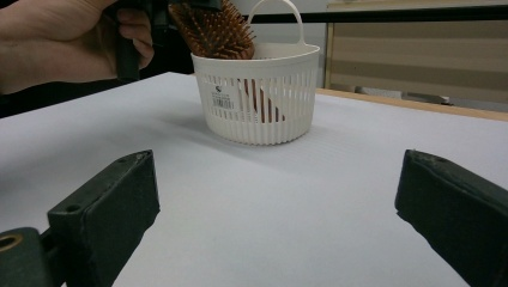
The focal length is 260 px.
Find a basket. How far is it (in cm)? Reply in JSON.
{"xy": [258, 98], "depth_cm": 28.0}
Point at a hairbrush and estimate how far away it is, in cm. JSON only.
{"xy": [210, 29], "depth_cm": 32.7}
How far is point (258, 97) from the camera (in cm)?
27.9
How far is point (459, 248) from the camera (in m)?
0.070
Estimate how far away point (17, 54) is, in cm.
24.8
